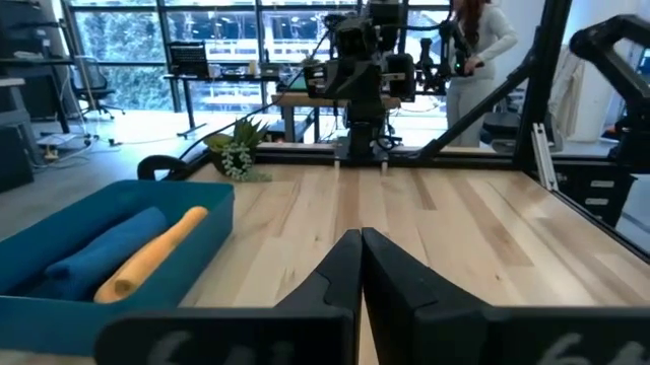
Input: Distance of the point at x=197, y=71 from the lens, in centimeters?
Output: about 353.0 centimeters
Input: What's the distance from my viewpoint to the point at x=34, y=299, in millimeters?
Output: about 262 millimeters
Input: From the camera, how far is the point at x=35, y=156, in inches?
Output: about 114.5 inches
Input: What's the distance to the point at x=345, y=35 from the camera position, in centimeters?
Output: about 51.5 centimeters
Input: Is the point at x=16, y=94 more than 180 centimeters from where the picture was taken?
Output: yep
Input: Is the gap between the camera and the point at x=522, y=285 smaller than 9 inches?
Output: nope
